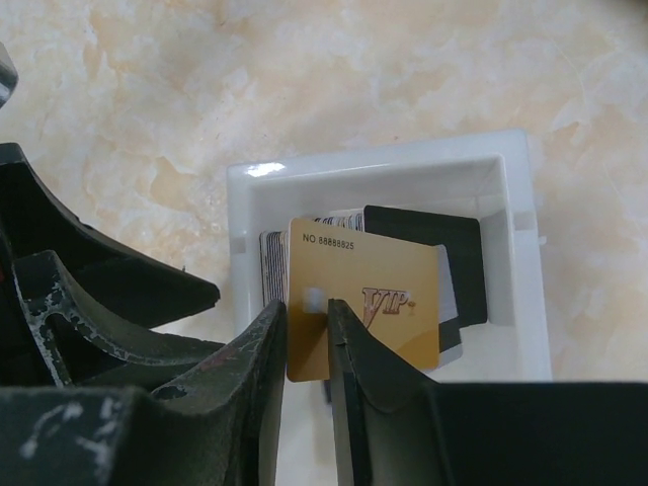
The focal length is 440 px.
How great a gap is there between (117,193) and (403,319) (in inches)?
8.52

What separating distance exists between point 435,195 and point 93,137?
238mm

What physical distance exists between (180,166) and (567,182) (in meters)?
0.226

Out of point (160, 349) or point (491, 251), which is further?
point (491, 251)

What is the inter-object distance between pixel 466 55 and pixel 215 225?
17.7cm

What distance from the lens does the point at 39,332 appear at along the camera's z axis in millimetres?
106

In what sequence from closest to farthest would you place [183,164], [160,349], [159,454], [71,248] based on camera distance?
[159,454], [160,349], [71,248], [183,164]

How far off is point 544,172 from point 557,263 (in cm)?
4.8

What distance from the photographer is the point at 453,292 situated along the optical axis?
20.2 cm

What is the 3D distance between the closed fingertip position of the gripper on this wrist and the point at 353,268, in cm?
2.1

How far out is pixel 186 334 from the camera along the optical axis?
271 millimetres

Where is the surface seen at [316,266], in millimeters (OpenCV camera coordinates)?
(-3, 8, 147)

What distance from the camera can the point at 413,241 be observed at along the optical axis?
192 millimetres

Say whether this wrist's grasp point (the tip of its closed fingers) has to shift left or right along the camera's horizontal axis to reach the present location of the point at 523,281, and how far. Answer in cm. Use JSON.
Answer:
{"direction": "right", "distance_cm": 7.7}

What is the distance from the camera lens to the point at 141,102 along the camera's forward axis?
0.291 metres

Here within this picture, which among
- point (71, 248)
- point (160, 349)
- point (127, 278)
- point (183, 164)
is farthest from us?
point (183, 164)

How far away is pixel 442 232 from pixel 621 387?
175mm

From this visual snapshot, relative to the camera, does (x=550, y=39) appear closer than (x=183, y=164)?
Yes

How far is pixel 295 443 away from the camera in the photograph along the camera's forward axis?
25.0cm

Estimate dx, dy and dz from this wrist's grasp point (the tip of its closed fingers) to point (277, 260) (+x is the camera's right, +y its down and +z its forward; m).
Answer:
(-0.015, -0.014, 0.039)

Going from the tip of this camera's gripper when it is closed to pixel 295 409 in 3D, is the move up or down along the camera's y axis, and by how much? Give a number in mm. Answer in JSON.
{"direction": "down", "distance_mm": 75}

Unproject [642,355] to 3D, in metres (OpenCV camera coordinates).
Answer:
(0.157, 0.056, 0.215)

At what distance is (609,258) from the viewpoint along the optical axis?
0.221m

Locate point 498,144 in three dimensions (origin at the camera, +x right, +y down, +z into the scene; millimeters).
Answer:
(65, -37, 163)

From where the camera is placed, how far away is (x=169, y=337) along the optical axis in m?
0.160

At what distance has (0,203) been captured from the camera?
0.512ft

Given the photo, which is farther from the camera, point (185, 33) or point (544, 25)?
point (185, 33)
